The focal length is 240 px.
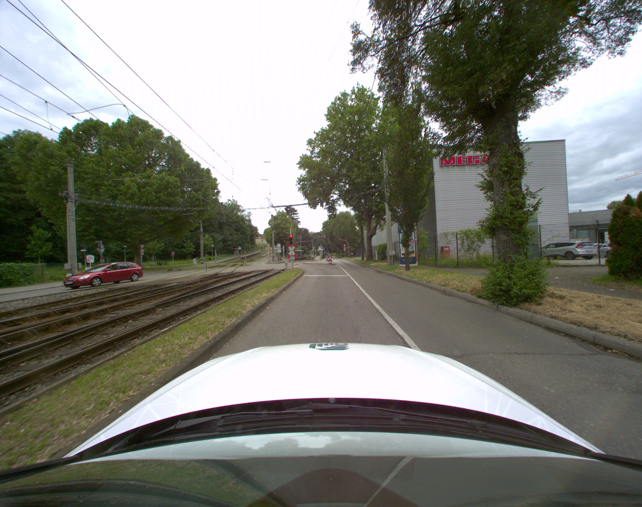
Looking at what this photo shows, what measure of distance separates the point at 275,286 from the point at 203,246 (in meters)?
62.7

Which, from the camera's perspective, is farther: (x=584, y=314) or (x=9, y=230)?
(x=9, y=230)

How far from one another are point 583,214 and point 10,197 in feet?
359

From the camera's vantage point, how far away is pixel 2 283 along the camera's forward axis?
17299 mm

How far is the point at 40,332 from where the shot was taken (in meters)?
5.47

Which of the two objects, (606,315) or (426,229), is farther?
(426,229)

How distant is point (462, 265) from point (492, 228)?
41.5 feet

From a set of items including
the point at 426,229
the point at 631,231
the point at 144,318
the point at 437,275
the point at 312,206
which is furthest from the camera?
the point at 426,229

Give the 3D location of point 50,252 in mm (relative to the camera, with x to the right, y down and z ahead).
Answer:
(-42517, 124, 37175)

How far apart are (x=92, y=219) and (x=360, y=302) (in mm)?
40444

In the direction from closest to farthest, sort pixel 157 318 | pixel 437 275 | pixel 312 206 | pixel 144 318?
pixel 157 318
pixel 144 318
pixel 437 275
pixel 312 206

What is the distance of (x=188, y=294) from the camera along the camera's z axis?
1081 centimetres

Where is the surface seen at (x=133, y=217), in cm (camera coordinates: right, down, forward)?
(-2471, -434, 3092)

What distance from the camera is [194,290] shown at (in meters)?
11.6

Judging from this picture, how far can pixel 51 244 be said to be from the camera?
38378 millimetres

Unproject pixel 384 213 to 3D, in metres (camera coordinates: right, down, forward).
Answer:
(6.74, -4.43, 27.65)

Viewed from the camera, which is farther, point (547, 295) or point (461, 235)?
point (461, 235)

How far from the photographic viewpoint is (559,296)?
5761 millimetres

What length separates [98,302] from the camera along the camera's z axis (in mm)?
9111

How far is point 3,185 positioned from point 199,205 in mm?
28552

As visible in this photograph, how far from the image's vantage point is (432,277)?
12.2 metres

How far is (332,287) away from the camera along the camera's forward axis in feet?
35.4

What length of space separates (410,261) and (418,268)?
1.77m
